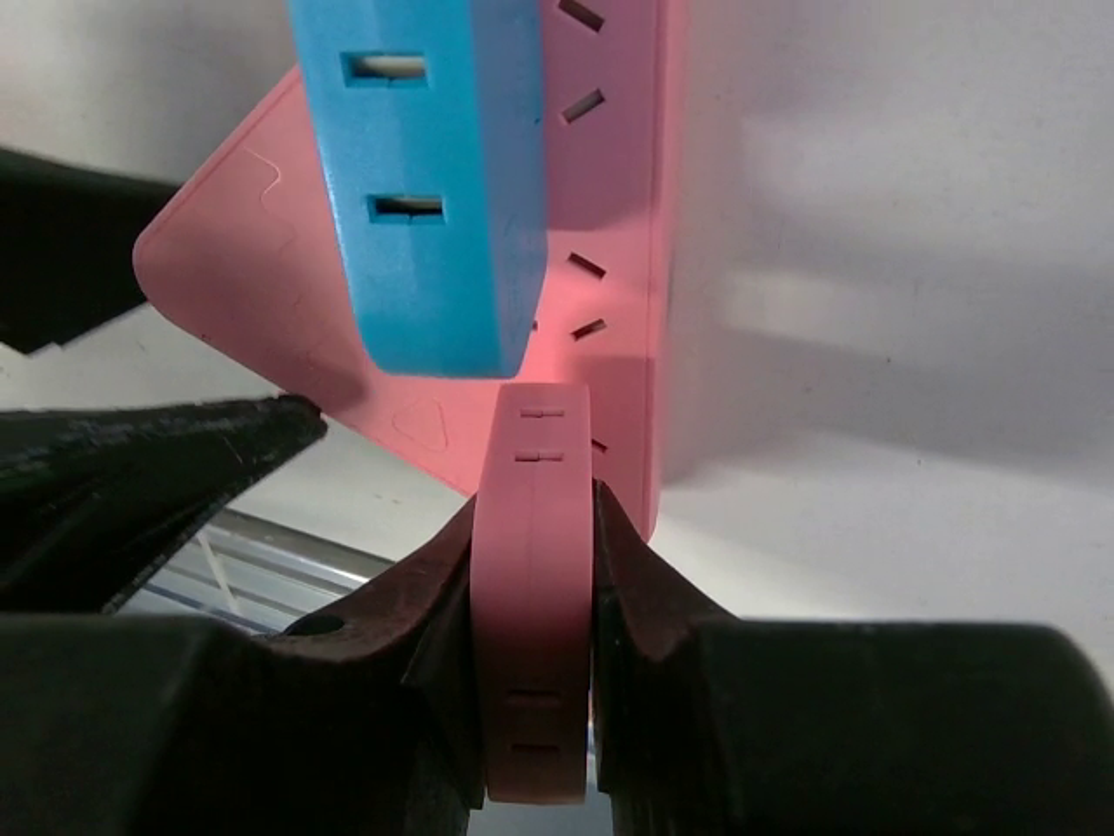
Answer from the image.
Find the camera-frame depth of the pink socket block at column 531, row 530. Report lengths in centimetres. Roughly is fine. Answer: Approximately 9 centimetres
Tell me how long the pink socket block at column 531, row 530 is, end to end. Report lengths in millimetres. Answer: Approximately 67 millimetres
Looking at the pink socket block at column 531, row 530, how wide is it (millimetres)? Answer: Approximately 16 millimetres
